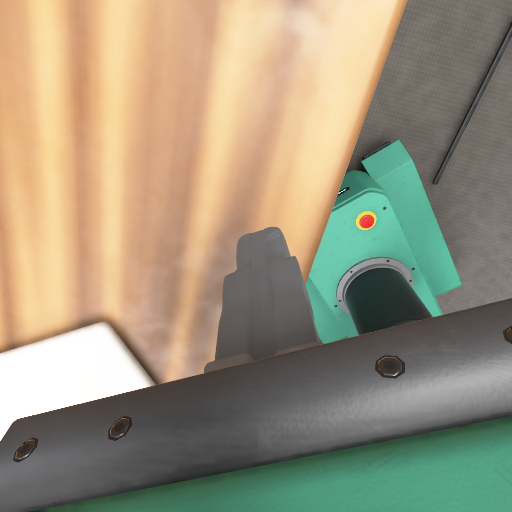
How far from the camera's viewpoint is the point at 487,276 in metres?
1.157

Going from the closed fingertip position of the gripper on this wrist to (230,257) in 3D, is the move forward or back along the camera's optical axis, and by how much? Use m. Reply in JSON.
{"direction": "forward", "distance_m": 0.077}

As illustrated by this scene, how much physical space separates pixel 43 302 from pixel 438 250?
97.5cm

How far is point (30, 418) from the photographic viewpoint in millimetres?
73

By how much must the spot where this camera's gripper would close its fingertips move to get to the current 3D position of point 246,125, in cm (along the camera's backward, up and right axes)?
(-3.5, 7.0, -0.9)

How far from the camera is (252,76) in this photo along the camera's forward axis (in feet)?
0.575

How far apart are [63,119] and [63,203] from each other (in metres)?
0.051

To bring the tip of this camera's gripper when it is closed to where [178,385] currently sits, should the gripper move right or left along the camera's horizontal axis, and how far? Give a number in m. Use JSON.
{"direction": "left", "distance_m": 0.019}

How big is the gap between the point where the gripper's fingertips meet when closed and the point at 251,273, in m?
0.035

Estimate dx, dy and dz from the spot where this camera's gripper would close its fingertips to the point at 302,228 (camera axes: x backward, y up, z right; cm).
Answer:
(-6.7, 1.5, 2.7)

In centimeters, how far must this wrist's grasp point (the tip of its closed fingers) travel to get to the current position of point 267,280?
4.1

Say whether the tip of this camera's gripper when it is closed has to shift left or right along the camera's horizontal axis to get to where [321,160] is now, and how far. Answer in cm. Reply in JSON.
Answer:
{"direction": "right", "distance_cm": 3.5}

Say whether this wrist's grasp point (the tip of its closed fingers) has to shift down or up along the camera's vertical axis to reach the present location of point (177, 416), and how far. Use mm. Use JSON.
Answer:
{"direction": "down", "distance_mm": 32}

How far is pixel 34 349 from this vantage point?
0.838 feet

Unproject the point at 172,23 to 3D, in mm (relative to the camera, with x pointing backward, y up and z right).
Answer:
(-163, 113, -41)

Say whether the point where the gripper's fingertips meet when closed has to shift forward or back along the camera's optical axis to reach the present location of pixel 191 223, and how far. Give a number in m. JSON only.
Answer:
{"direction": "forward", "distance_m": 0.064}

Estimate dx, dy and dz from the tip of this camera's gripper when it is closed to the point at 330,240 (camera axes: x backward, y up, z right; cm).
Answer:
(-65.5, 3.4, 17.5)

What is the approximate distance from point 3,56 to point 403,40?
90.3cm

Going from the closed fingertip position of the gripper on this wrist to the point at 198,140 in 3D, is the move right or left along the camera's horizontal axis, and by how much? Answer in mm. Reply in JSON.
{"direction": "left", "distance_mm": 36}

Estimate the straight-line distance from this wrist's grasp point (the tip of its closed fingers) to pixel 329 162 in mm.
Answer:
80
